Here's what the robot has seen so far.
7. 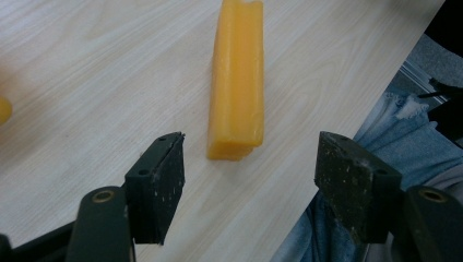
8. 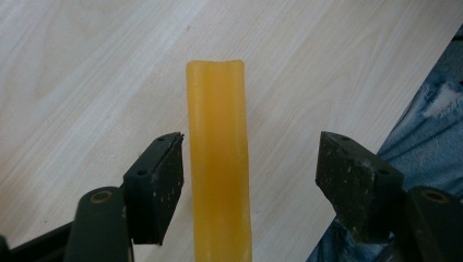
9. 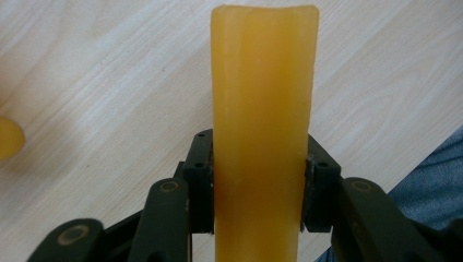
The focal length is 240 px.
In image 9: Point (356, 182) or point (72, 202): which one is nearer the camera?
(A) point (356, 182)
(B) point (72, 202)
A
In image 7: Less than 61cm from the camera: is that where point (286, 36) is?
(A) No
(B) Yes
B
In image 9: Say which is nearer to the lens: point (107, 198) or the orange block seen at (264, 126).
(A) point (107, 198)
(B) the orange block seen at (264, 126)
B
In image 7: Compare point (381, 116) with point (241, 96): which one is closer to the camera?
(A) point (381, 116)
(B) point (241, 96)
B
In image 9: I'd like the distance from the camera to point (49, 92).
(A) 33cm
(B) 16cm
B
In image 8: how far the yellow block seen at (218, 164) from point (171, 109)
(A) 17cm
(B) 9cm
B
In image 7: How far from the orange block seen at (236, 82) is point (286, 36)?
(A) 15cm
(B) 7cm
A
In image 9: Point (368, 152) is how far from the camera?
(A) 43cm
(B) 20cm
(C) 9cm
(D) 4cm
B
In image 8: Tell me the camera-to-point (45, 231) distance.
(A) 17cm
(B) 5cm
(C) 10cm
A
